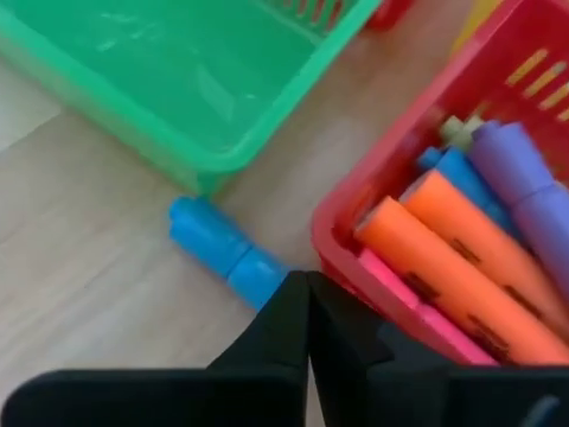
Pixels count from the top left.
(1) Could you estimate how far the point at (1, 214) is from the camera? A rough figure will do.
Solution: 118 mm
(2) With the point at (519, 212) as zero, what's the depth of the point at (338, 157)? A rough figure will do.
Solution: 28 mm
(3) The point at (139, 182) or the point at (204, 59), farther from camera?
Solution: the point at (204, 59)
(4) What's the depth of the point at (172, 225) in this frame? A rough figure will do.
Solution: 122 mm
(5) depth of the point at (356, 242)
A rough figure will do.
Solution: 122 mm
